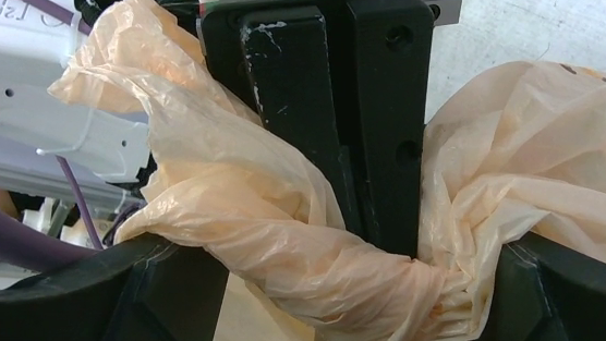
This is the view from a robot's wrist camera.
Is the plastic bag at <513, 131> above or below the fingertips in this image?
above
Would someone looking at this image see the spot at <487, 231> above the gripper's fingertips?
no
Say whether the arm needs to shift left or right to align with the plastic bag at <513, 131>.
right
